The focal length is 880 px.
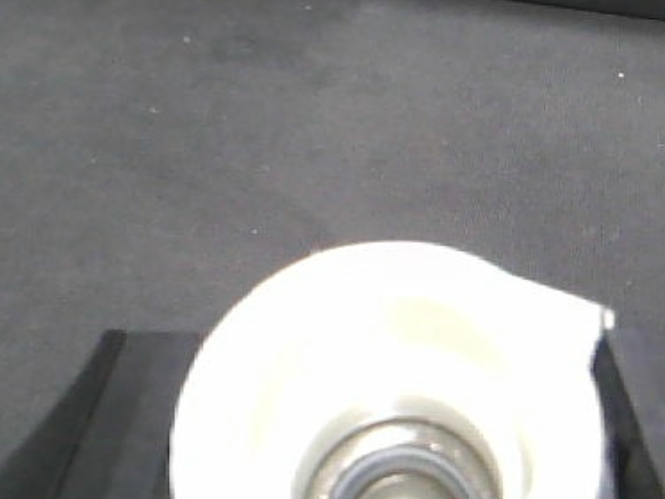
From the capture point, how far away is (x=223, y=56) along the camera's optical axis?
2.679 ft

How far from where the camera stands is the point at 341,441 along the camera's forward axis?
114mm

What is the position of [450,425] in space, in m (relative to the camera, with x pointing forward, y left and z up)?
(0.114, -0.015, -0.022)

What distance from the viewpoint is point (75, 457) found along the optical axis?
0.092 meters

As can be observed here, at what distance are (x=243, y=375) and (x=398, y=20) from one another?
806 millimetres

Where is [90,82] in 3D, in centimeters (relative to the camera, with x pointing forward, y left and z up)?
(78.4, 21.3, 14.7)

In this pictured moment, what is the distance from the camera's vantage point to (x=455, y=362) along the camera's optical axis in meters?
0.116

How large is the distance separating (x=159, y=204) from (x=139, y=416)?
1.905 feet

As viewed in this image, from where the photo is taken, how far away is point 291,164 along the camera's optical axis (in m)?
0.699

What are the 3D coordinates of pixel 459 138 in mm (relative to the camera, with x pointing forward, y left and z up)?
(725, -105, 93)

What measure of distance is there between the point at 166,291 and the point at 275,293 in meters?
0.492

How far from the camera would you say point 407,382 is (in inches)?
4.61

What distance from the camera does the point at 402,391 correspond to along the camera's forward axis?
4.60 inches

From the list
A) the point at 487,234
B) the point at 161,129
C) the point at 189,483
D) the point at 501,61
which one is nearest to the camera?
the point at 189,483

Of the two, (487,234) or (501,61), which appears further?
(501,61)

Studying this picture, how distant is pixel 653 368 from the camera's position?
10.0 cm

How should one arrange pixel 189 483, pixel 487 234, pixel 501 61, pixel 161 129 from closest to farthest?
pixel 189 483 → pixel 487 234 → pixel 161 129 → pixel 501 61

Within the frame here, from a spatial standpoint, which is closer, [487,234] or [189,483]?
[189,483]

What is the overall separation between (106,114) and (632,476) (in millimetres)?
706

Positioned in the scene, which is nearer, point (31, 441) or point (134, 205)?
point (31, 441)

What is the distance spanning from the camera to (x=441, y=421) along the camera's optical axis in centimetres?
11.5

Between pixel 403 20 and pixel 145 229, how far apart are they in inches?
14.70

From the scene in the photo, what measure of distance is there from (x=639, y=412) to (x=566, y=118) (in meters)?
0.687
